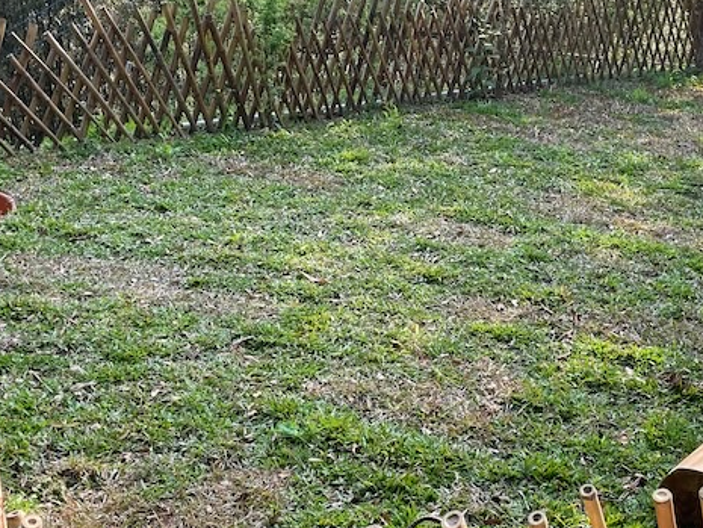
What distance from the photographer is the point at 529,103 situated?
9.20 m

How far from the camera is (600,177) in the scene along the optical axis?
6.66 meters

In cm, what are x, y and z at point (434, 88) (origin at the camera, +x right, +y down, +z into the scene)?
(70, -147, 903)

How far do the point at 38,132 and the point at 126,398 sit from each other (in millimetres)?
3951

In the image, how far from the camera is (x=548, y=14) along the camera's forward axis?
999 cm

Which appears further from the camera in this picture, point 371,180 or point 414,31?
point 414,31

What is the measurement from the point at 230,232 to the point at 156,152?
188cm

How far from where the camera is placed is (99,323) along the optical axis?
4207mm

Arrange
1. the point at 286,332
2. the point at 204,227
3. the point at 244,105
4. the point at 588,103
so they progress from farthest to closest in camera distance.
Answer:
1. the point at 588,103
2. the point at 244,105
3. the point at 204,227
4. the point at 286,332

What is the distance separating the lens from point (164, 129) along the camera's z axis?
24.5 ft

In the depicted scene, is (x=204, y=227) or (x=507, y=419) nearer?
(x=507, y=419)

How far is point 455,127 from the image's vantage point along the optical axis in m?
8.09

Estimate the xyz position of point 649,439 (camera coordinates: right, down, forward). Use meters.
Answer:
(0.92, 0.54, 3.28)

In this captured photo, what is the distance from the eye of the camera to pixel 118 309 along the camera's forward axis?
14.2 feet

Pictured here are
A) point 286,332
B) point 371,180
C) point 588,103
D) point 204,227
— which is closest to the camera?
point 286,332

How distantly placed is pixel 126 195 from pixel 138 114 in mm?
1464

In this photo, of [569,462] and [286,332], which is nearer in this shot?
[569,462]

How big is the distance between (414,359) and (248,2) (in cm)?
471

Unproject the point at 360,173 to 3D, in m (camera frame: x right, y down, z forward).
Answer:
(0.06, -0.56, 6.66)

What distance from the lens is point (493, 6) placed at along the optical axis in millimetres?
9335

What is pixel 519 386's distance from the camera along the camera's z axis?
3647 millimetres

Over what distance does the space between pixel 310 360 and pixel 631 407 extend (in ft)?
3.71

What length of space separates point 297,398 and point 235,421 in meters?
0.24
